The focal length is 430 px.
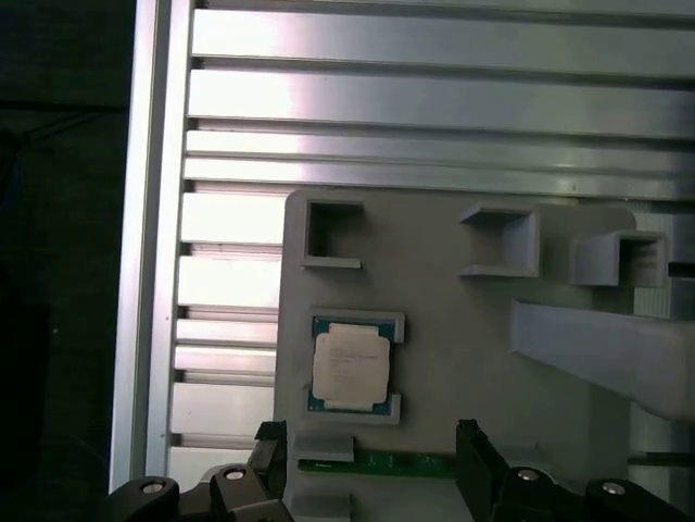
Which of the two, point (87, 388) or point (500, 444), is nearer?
point (500, 444)

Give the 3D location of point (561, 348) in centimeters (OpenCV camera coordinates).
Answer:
(10.3, 3.9, 20.4)

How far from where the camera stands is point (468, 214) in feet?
0.813

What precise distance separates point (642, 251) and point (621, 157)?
0.073 m

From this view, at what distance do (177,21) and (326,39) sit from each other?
97 mm

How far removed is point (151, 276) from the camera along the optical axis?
0.273 meters

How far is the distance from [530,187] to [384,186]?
0.304 feet

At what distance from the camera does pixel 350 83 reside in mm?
275

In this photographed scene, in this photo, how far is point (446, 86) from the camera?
0.275 meters

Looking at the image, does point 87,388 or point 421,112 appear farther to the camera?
point 87,388

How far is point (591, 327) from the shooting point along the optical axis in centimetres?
17.9

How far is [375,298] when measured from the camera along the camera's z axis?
10.35 inches

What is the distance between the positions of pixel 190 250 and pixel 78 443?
112.0cm

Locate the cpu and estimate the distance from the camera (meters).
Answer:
(351, 369), 0.247 meters

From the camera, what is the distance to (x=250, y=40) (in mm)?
276

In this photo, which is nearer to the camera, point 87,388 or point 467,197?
point 467,197

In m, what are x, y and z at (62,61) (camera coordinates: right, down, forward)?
(-0.752, -0.542, 1.133)

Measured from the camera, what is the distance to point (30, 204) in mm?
1120
